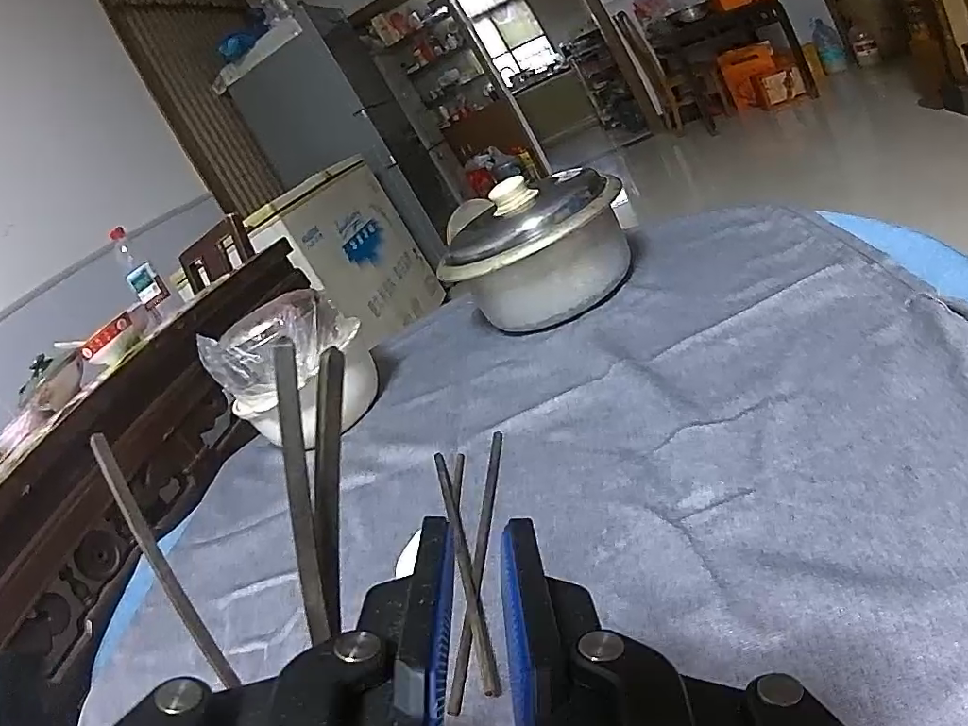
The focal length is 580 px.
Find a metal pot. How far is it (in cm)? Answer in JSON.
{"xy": [545, 255], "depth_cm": 54.2}
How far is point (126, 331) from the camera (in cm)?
88.1
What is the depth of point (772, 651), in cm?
20.7
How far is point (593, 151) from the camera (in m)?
4.526
